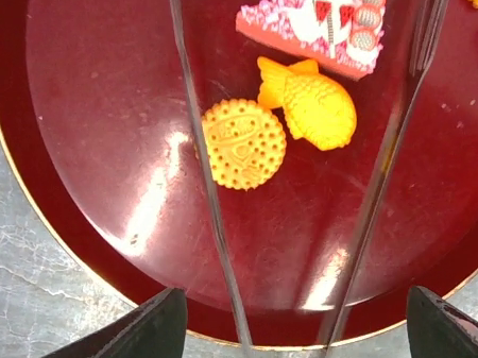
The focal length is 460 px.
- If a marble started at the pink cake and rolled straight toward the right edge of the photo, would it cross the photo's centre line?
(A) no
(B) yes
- A
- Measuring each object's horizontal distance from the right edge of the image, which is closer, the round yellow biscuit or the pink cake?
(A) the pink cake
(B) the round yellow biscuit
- A
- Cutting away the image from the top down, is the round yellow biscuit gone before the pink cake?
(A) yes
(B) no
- B
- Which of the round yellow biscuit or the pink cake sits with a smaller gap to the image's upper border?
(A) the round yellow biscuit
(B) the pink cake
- B
